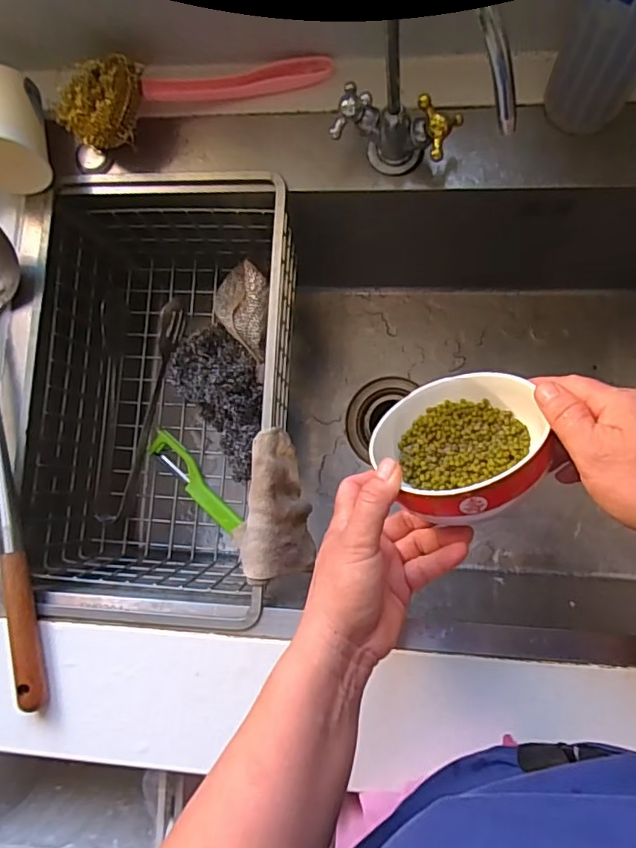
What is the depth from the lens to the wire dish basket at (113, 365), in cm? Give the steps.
Edges: (176, 175), (139, 623)
Physical size parallel to the image plane ≈ 42.1 cm
Size in the image = √((176 - 139)² + (623 - 175)²) = 450 px
Focal length ≈ 550 px
Distance from the camera = focal length × physical size / size in the image = 550 × 42.1 / 450 = 51.5 cm
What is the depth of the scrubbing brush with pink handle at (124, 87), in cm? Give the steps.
Edges: (74, 139), (329, 57)
Physical size parallel to the image plane ≈ 22.4 cm
Size in the image = √((329 - 74)² + (139 - 57)²) = 268 px
Distance from the camera = focal length × physical size / size in the image = 550 × 22.4 / 268 = 46.0 cm
